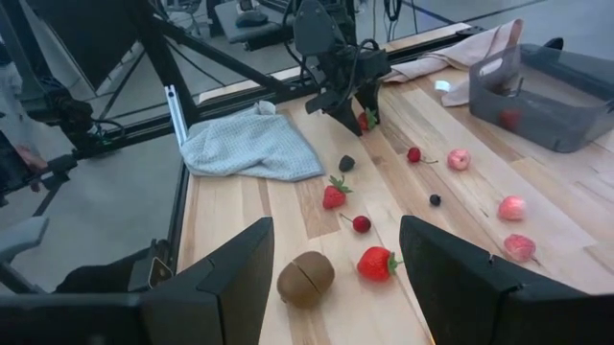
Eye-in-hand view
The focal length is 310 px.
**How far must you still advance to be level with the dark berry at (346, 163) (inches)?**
Around 14.8 inches to go.

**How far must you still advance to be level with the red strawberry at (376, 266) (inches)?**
Around 7.3 inches to go.

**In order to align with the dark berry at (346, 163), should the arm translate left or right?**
Right, no doubt.

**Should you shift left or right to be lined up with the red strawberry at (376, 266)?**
I'm going with right.

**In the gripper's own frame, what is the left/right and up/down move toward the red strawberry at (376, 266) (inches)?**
The gripper should go 2.5 inches right and 6.1 inches down.

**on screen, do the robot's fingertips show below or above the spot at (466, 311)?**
The robot's fingertips appear above the spot at (466, 311) in the 2D image.

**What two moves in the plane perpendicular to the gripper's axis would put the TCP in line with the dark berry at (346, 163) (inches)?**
Aligning the claw with the dark berry at (346, 163) in the gripper's frame takes 2.0 inches right and 4.0 inches down.

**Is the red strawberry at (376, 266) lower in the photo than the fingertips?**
Yes.

